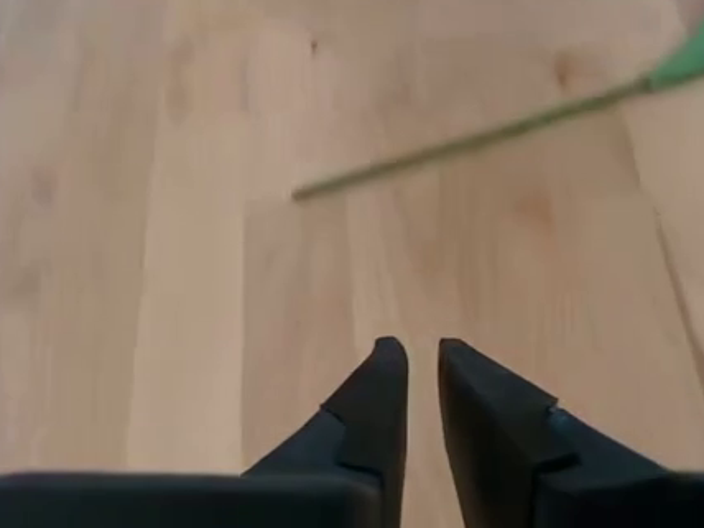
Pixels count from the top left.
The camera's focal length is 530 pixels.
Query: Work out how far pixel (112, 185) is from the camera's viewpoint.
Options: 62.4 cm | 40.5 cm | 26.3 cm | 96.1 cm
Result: 26.3 cm
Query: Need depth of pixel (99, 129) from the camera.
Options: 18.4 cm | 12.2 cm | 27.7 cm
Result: 27.7 cm
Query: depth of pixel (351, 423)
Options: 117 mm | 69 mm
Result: 69 mm
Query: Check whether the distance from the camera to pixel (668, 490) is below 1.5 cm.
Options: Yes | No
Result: No
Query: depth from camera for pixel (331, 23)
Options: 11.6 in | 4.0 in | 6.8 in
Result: 11.6 in
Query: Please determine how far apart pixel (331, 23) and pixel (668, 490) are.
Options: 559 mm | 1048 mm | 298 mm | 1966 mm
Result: 298 mm
